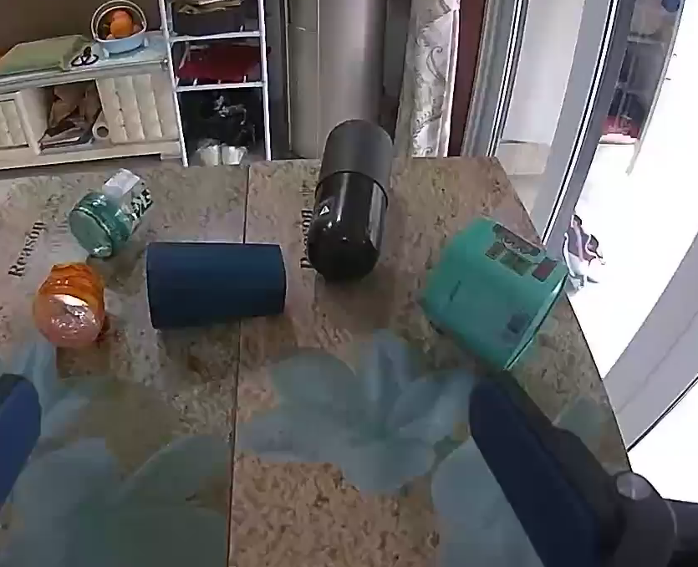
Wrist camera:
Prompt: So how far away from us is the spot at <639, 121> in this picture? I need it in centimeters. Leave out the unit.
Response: 174.0

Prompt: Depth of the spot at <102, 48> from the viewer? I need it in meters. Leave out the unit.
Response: 1.575

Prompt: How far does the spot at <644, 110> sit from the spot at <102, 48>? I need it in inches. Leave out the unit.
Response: 82.2

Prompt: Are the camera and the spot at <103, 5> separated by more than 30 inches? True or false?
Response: true

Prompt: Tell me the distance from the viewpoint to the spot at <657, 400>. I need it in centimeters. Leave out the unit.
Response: 87.2

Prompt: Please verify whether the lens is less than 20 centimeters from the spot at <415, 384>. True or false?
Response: false

